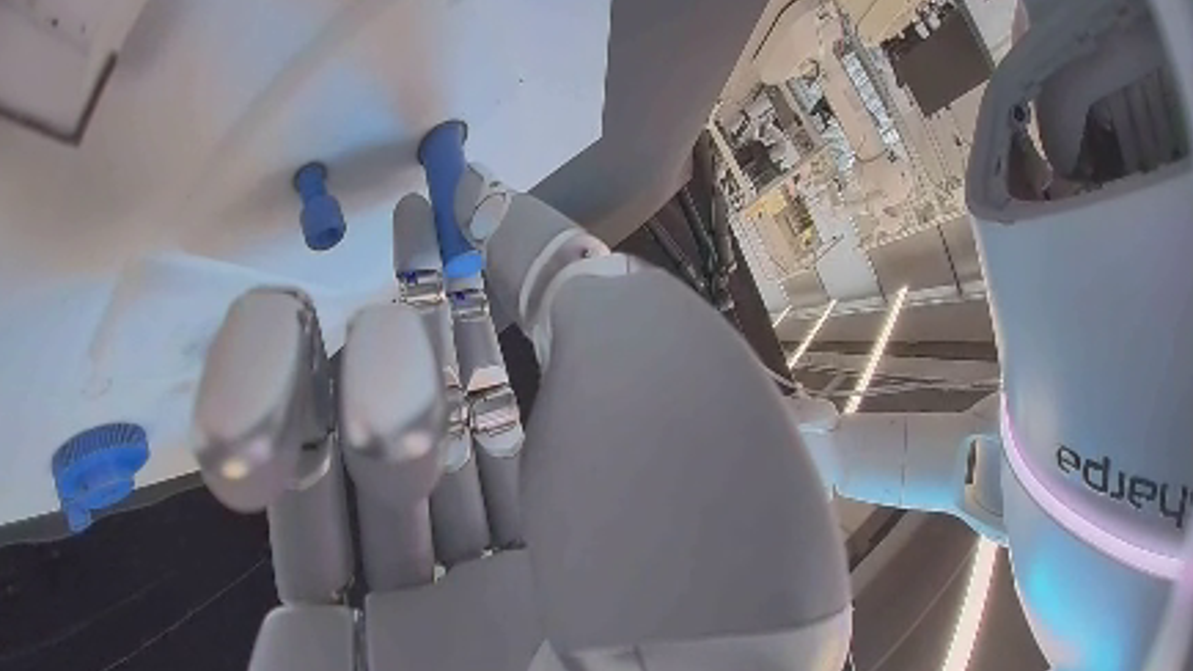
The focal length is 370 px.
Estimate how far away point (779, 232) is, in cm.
289.3
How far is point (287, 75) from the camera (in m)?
0.070
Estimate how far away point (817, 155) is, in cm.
263.8
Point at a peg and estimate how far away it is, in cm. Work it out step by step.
Position in the image: (320, 204)
Opposite edges: (307, 162), (328, 248)
Size in pixels = sqrt((328 - 307)**2 + (248 - 162)**2) = 89 px
Physical size ~ 2.4 cm
Distance = focal length * physical size / size in pixels = 370 * 2.4 / 89 = 10.0 cm
